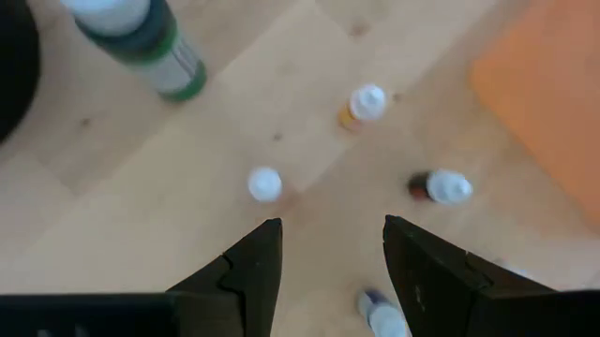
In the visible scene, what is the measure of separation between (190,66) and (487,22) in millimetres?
210

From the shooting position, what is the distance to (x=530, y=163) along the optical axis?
0.705 feet

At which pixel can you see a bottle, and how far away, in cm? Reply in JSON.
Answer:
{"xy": [380, 314], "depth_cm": 17.0}

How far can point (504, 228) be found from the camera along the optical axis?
209 mm

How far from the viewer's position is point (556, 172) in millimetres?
217

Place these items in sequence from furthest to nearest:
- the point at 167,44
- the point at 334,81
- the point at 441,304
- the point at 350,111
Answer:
1. the point at 334,81
2. the point at 350,111
3. the point at 167,44
4. the point at 441,304

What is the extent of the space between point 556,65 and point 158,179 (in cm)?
29.1

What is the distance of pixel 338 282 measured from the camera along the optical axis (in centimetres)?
19.4

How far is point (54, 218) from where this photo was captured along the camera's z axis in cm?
17.7

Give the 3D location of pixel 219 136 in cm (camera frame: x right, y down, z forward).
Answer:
(-5.2, -2.2, 19.2)

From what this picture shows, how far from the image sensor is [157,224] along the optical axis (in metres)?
0.184

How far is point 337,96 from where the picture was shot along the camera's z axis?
20.2 cm

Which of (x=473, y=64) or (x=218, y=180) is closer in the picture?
(x=218, y=180)

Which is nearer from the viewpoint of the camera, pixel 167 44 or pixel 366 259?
pixel 167 44

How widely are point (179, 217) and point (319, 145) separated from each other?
3.87 inches

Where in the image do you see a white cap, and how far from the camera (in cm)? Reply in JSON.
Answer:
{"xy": [264, 183], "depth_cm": 18.2}

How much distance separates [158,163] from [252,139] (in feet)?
0.195

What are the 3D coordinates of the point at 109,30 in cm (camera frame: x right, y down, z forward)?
(-6.8, -4.9, 10.5)

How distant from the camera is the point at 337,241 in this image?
19.5 cm
